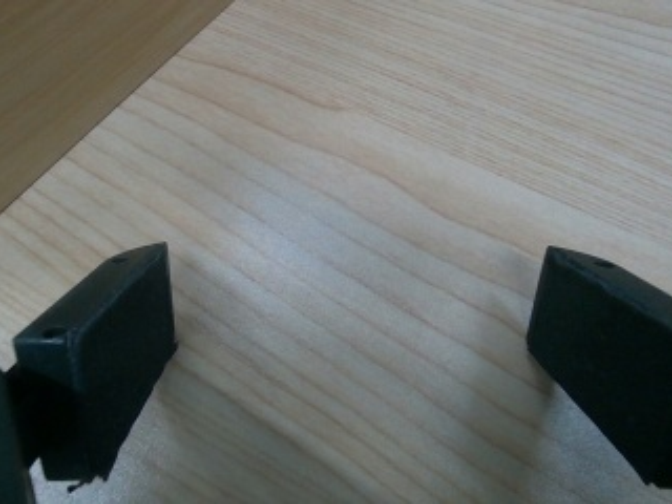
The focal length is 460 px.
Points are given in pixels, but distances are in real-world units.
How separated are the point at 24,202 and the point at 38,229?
0.039ft

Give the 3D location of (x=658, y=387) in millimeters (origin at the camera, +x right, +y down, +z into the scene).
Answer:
(46, 19, 68)

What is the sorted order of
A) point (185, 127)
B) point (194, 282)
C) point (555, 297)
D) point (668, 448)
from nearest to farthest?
point (668, 448) < point (555, 297) < point (194, 282) < point (185, 127)

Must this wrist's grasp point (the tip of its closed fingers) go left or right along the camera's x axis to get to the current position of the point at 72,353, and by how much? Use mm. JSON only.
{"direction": "left", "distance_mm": 37}

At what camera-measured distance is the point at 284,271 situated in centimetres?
11.8

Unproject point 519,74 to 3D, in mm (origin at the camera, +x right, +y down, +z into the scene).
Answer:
(61, -59, 156)

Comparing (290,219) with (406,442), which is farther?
(290,219)

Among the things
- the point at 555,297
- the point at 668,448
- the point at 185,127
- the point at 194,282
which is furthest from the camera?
the point at 185,127

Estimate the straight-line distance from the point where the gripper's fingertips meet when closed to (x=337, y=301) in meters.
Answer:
0.006

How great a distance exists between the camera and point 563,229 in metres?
0.127

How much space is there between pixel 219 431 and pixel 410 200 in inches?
3.06

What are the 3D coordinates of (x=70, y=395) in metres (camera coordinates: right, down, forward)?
(-0.036, 0.020, 0.060)

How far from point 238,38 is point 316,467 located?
0.141m

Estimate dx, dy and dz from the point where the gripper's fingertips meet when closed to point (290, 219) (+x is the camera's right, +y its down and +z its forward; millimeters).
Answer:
(-14, -15, 13)

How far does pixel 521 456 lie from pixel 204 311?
7.9 centimetres

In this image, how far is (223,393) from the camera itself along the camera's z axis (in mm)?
103

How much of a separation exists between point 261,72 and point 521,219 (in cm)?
9.5

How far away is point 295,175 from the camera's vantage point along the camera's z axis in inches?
5.23

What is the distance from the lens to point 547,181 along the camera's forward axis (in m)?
0.134

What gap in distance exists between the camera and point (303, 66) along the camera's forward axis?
0.509 feet

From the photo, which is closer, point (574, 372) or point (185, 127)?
point (574, 372)

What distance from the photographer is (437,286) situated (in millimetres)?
118

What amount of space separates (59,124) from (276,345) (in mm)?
93

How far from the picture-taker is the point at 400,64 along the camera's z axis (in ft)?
0.513

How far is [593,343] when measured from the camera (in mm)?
80

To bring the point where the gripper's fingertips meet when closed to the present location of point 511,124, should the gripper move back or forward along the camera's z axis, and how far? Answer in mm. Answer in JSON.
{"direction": "forward", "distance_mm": 32}

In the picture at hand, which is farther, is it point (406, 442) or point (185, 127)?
point (185, 127)
